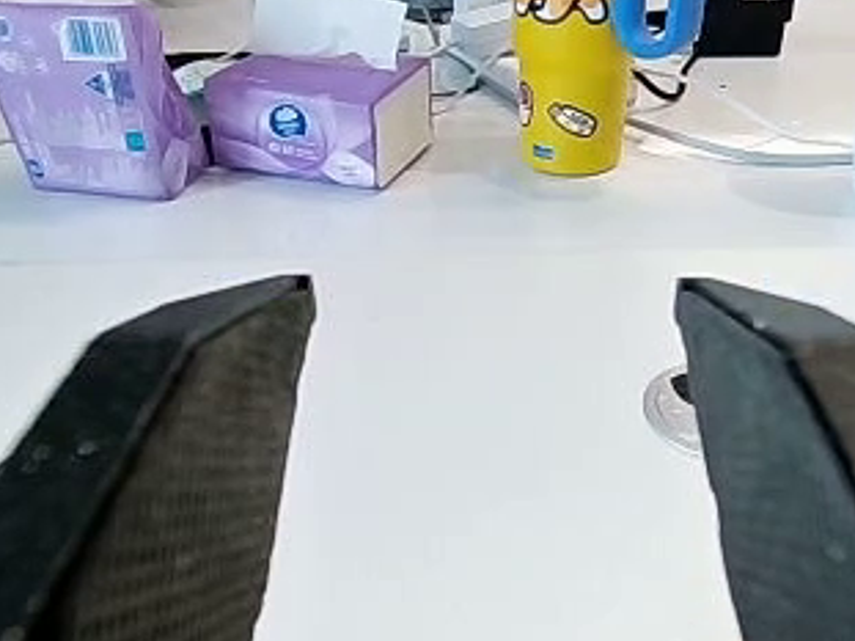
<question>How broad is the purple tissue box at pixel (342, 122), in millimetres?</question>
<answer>66 mm</answer>
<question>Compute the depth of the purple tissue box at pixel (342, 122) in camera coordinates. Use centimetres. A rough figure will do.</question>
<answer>45 cm</answer>
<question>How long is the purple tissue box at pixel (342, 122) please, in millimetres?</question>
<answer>126 mm</answer>
